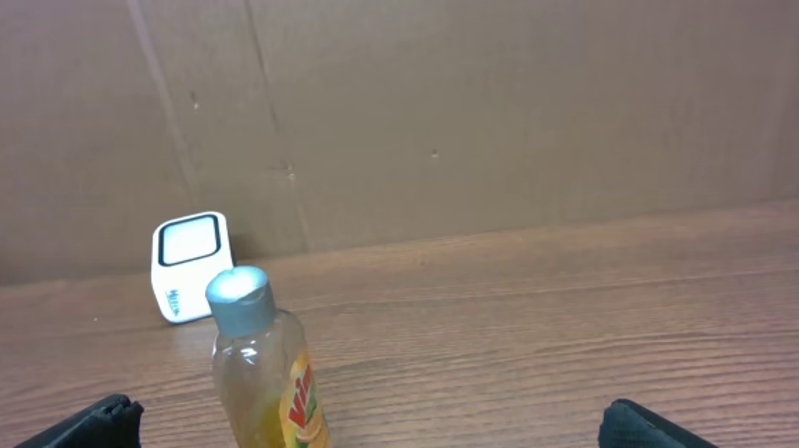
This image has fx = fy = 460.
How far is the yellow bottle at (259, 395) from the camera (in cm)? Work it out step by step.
True size ~ 4.8 cm
Edge pixels: (223, 406), (313, 379)
Apparent size = sqrt((313 - 223)**2 + (406 - 379)**2) = 94 px
Distance from the camera = focal length * true size / apparent size = 460 * 4.8 / 94 = 23.5 cm
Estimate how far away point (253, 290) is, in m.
0.22
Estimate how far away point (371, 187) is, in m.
0.62
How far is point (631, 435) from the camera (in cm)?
8.4
